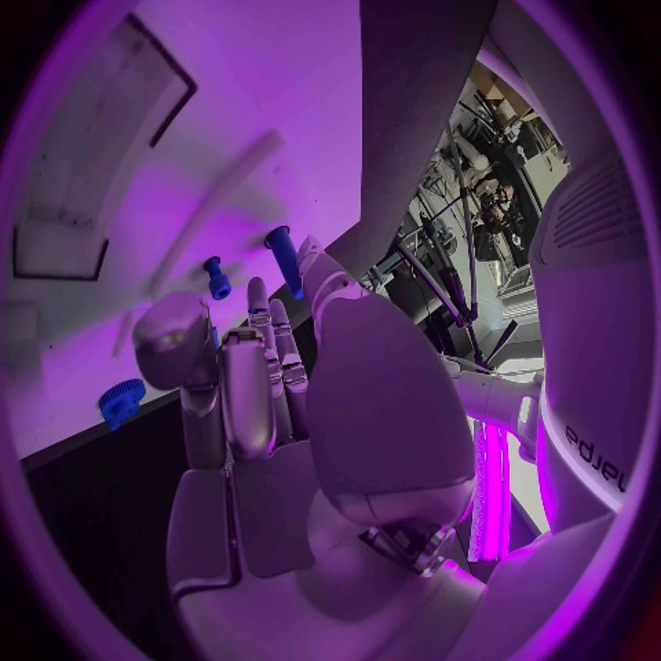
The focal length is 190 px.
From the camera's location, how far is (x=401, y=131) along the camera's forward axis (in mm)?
113

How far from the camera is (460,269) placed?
2281mm

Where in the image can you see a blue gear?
(121, 401)

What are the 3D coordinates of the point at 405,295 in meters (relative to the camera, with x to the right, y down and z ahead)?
(0.650, -0.225, 1.434)

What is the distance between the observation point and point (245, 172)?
7.2cm

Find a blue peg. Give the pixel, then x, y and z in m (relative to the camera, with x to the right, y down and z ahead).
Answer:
(285, 256), at (-0.028, -0.040, 0.123)

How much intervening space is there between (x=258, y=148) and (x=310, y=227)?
94 millimetres

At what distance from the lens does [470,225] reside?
0.481m

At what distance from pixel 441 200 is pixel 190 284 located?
3.168 meters

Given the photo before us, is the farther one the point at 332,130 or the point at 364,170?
the point at 364,170

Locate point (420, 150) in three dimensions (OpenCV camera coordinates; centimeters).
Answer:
(10.3, -15.7, 15.2)

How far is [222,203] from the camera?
76 mm

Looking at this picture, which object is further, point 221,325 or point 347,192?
point 221,325

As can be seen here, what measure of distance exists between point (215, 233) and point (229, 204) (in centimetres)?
1.8

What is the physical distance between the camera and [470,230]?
490mm

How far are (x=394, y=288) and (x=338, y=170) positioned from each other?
1.473 m

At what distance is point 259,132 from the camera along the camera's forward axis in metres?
0.062

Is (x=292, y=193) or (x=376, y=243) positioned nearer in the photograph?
(x=292, y=193)

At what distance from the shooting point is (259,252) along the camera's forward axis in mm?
135
